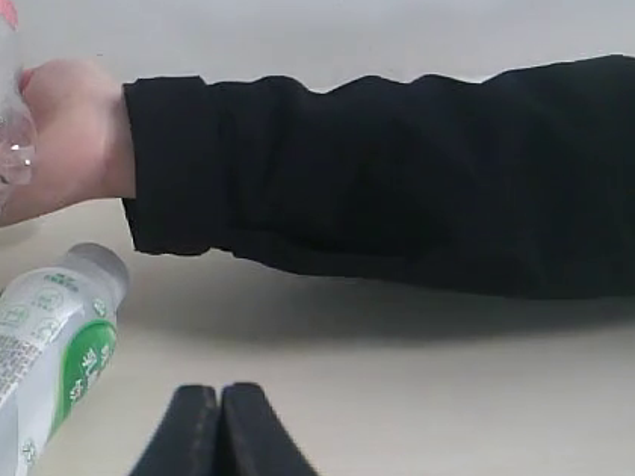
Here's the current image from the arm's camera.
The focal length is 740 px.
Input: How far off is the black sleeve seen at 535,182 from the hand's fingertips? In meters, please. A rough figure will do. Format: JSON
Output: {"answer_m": 0.26}
